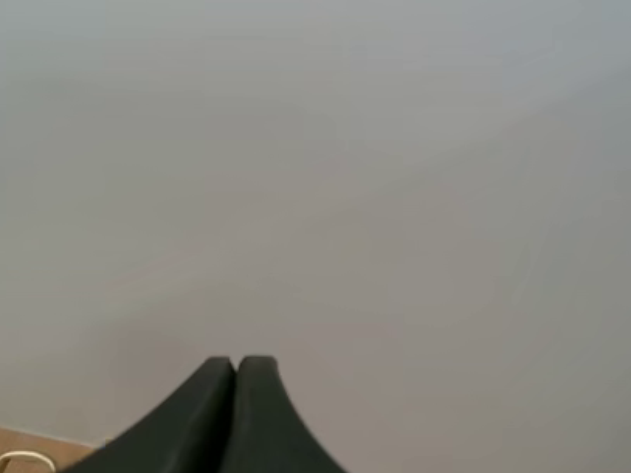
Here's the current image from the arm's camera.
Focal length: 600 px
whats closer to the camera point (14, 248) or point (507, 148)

Point (507, 148).

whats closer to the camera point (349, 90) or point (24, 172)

Point (349, 90).

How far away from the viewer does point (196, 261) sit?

Around 46.6 centimeters.

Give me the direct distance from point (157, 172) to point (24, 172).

Around 10.9 centimeters.

